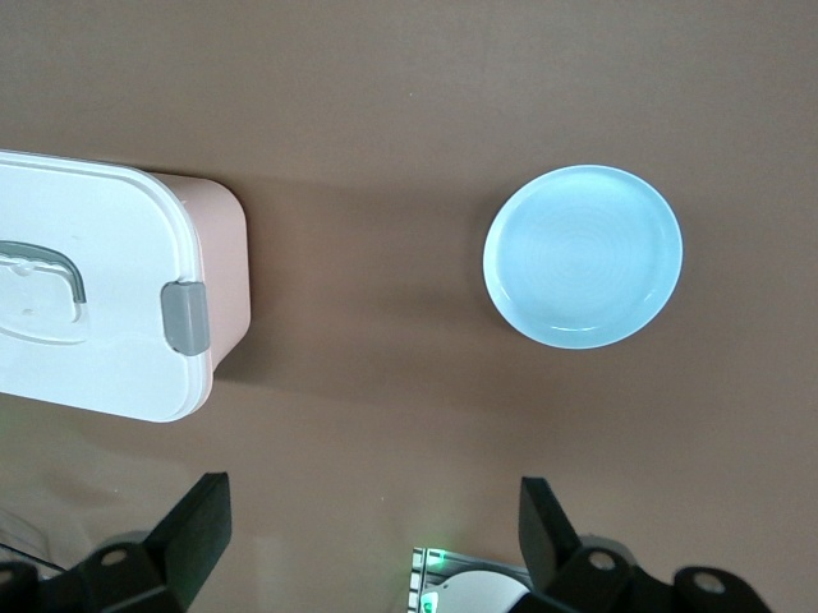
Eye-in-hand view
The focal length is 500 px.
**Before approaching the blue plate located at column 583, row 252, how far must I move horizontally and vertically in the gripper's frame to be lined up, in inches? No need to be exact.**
Right by 7 in, then up by 3 in.

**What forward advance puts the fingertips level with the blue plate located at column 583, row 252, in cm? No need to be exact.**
About 33 cm.

